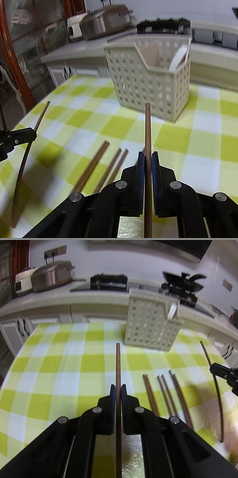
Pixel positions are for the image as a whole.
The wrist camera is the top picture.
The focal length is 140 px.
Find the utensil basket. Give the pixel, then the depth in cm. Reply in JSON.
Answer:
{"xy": [146, 84], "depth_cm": 24.6}

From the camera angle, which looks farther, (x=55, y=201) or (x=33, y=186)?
(x=33, y=186)

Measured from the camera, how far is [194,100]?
299 mm

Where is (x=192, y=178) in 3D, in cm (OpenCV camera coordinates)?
(10.0, 8.5, 17.2)

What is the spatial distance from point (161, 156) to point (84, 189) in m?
0.135

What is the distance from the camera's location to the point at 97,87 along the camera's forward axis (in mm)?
459

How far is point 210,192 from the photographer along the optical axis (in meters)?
0.147

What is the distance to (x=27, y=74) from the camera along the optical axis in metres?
1.128

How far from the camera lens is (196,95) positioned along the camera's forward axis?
1.025 feet

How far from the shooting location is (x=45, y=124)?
1.237 feet

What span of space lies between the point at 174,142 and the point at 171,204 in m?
0.181

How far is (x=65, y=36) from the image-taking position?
1.383m

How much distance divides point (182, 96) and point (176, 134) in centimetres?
7.4

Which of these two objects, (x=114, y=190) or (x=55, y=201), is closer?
(x=114, y=190)

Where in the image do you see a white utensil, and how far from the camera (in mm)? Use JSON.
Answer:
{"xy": [180, 56], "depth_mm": 221}

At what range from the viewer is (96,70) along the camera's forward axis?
68.1cm

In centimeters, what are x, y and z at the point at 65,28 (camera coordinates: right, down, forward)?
(-64.2, -98.0, 131.0)

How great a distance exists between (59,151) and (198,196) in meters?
0.279

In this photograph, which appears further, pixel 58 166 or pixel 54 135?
pixel 54 135
